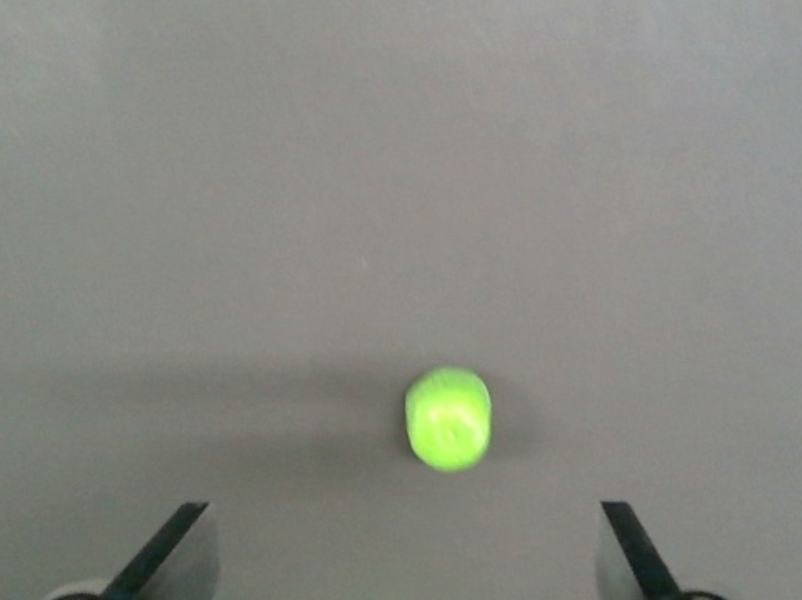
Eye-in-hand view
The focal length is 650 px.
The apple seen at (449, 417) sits 48.3 centimetres from the camera.
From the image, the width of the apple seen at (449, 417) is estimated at 6.5 centimetres.
